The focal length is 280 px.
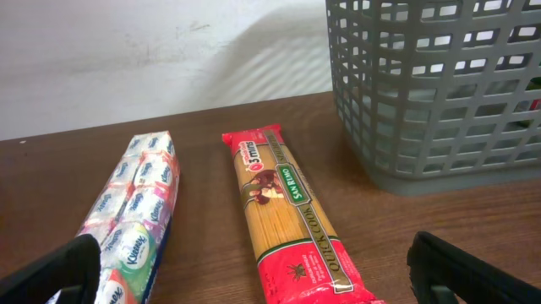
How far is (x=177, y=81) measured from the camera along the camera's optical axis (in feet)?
1.893

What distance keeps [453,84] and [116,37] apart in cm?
55.7

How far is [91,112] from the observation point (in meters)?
0.584

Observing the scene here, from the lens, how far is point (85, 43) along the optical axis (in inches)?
20.29

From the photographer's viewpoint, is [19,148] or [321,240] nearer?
[321,240]

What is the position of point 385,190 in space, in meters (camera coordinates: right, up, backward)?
(0.147, -0.048, -0.350)

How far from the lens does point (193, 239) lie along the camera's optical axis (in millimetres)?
315

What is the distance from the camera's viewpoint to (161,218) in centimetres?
28.8

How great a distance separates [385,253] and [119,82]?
57.0 centimetres

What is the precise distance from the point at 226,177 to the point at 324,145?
16.6cm

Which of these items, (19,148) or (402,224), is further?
(19,148)

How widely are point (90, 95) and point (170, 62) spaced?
182 millimetres

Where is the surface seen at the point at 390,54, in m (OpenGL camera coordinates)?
(0.105, 0.086, -0.238)

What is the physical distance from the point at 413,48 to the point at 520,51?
0.282ft

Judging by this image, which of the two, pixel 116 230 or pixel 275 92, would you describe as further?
pixel 275 92

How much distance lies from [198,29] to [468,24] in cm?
46.2

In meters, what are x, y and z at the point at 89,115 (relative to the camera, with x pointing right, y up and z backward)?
(-0.391, 0.081, -0.587)

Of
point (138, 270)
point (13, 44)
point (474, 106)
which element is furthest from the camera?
point (13, 44)

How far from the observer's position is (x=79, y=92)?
55.9 cm

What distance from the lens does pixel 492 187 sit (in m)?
0.335

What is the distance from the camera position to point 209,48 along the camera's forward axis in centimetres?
55.4

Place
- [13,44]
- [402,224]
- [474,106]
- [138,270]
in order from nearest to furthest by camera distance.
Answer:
[138,270] < [474,106] < [402,224] < [13,44]

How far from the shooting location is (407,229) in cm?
29.9
